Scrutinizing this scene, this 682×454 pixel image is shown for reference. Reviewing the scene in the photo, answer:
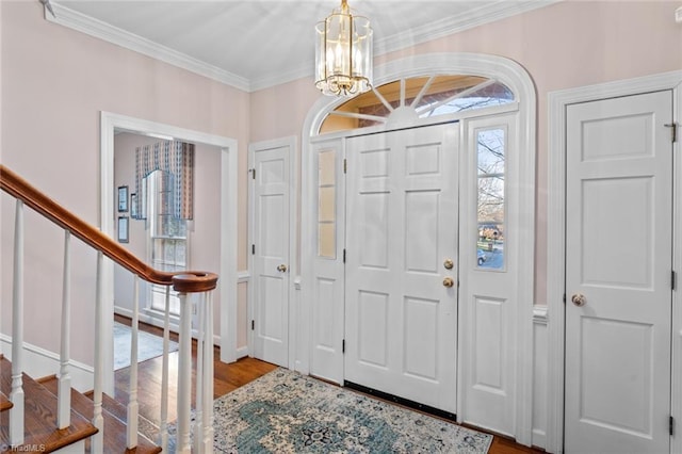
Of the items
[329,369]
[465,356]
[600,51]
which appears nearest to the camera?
[600,51]

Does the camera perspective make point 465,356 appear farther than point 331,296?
No

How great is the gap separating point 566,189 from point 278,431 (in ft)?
7.67

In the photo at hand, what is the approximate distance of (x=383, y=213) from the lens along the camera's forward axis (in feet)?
9.37

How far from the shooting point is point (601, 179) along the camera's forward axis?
207 centimetres

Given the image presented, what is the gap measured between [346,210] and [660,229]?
6.48 ft

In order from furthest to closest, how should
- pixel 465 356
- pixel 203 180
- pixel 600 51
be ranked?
1. pixel 203 180
2. pixel 465 356
3. pixel 600 51

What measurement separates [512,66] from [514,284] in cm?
138

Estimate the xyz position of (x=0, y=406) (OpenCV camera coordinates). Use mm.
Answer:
(-1281, 676, 1384)

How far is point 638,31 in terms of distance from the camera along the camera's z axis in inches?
78.2

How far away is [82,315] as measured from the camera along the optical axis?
259 centimetres

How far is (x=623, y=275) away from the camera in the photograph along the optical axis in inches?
79.7

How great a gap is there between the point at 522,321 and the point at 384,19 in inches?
86.1

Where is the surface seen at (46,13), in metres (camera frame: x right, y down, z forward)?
(-1.91, -1.38, 2.38)

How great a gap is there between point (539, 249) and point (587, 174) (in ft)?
1.65

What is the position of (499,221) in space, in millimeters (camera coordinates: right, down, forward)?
(1031, -38, 2396)

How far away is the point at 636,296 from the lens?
199 cm

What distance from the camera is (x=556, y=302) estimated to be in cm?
219

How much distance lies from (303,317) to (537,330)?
6.15ft

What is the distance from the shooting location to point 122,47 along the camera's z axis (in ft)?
9.04

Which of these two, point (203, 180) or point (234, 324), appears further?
point (203, 180)

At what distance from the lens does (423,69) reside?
8.76 ft
